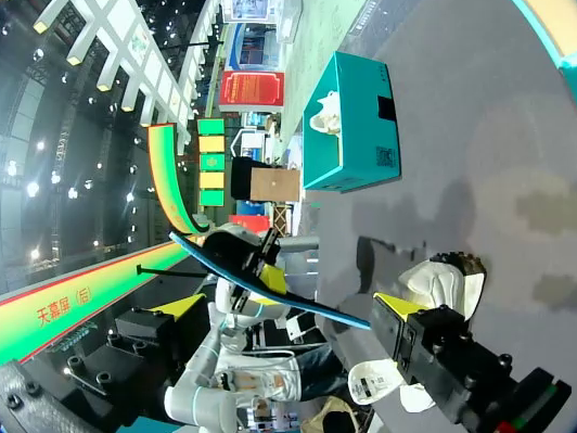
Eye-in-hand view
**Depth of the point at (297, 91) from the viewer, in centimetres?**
507.9 centimetres.

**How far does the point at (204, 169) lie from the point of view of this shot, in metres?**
7.662 metres.

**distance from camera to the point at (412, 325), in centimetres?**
7.4 centimetres.

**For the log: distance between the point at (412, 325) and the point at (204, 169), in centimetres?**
834.3 centimetres.

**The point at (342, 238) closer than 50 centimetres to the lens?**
No.

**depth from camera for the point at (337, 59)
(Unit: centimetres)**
42.7 centimetres.

